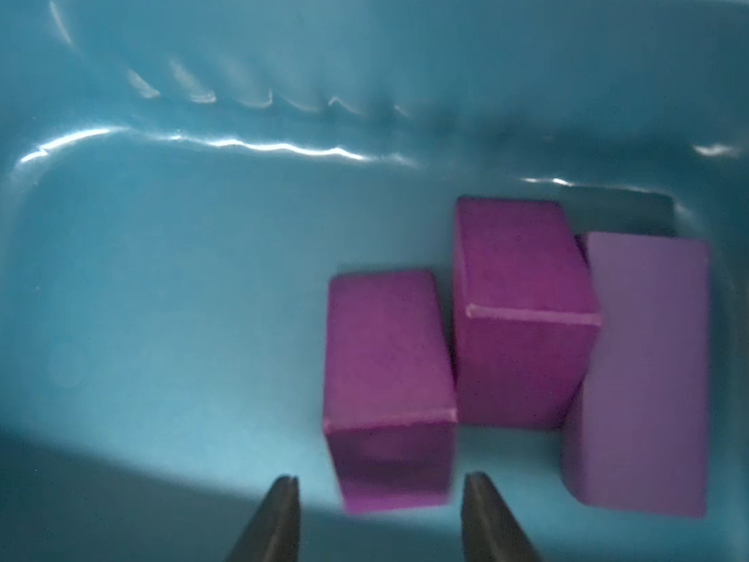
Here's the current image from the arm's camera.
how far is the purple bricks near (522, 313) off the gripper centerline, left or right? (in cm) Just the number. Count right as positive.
2.9

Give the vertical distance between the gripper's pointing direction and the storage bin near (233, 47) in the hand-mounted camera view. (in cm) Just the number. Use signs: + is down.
-7.8

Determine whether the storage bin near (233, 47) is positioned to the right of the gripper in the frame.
No

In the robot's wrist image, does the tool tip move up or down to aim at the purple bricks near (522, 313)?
up

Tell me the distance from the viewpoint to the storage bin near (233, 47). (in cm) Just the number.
9.9

